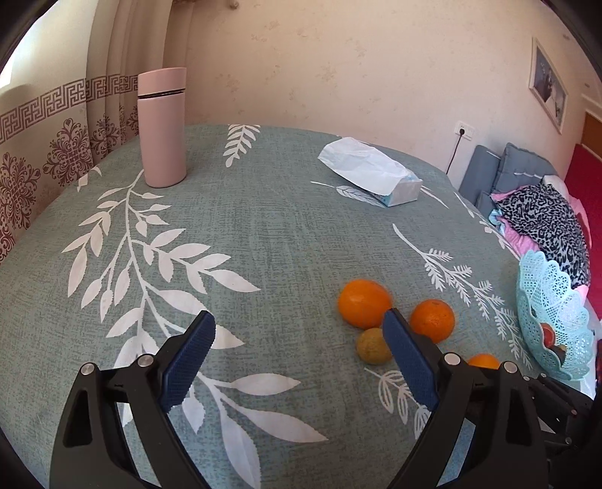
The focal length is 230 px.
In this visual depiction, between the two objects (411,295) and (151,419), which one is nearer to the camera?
(151,419)

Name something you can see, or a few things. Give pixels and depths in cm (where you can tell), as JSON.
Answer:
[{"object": "tissue pack", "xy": [370, 171], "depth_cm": 29.9}, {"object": "pink flask", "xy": [162, 128], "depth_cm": 22.0}, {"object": "held orange", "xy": [483, 361]}, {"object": "basket", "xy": [549, 316]}]

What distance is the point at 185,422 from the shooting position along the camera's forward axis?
94mm

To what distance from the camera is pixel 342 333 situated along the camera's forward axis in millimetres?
163

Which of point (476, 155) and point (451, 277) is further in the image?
point (476, 155)

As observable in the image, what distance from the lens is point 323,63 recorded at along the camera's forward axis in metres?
0.76

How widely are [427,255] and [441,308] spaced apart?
11.2 cm

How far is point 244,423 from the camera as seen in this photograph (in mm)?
103

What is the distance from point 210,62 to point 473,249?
1.08 metres

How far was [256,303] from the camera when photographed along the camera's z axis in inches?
6.71

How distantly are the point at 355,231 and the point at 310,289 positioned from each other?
102mm

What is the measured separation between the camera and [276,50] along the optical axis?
69.9 centimetres

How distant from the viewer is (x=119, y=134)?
1.209ft

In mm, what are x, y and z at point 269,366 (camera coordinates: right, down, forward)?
(-19, 76, 135)

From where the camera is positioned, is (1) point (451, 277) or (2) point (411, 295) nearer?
(2) point (411, 295)

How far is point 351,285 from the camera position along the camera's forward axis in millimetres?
165

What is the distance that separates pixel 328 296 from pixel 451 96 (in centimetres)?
141.3

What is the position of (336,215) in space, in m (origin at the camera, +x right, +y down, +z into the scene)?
(0.045, -0.039, 0.272)
